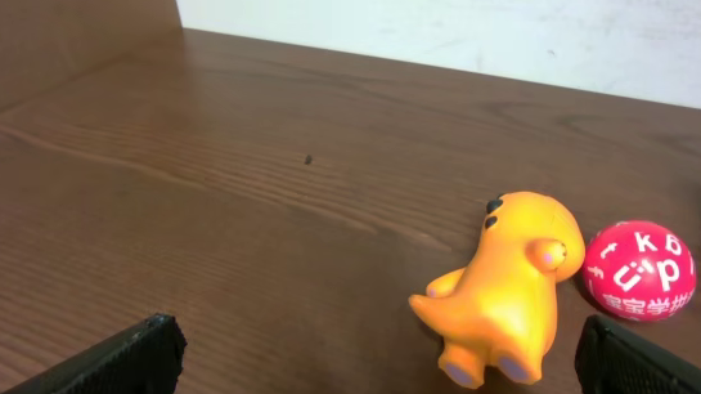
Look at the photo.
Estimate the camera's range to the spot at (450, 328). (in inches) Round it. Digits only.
8
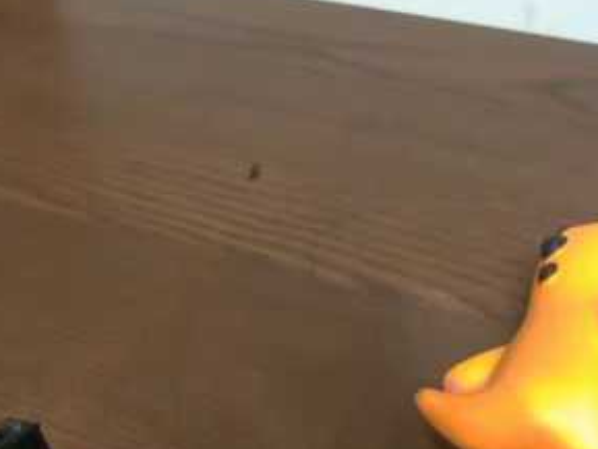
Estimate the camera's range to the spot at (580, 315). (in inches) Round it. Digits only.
9
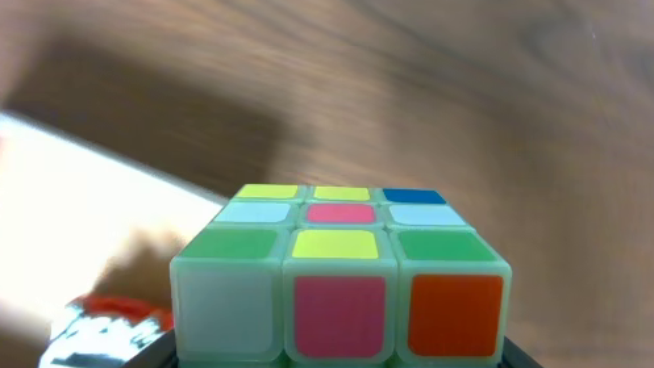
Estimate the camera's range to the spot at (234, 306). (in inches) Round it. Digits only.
3
